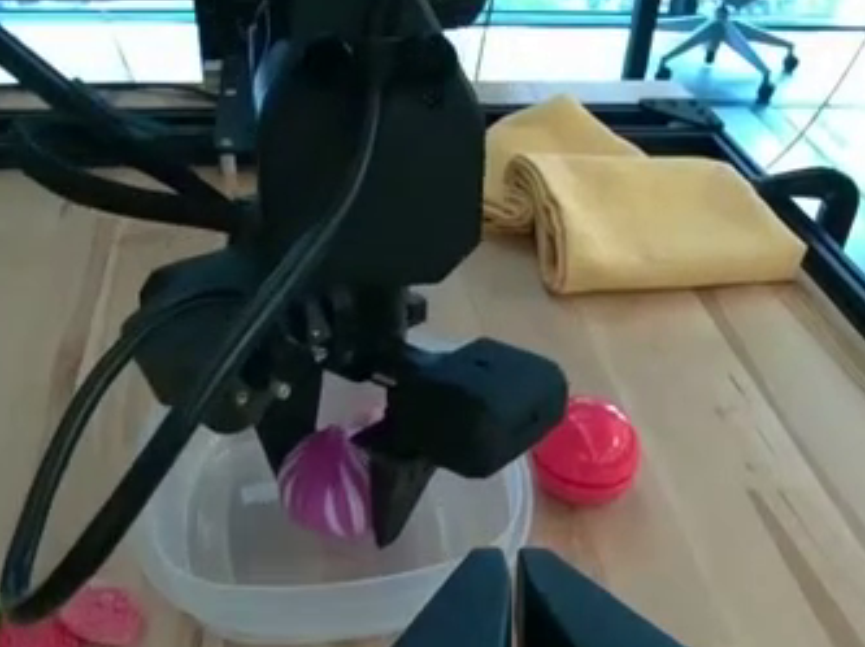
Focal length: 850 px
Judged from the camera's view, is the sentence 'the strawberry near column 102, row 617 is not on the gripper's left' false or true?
false
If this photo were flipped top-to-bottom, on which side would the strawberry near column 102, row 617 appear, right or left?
left
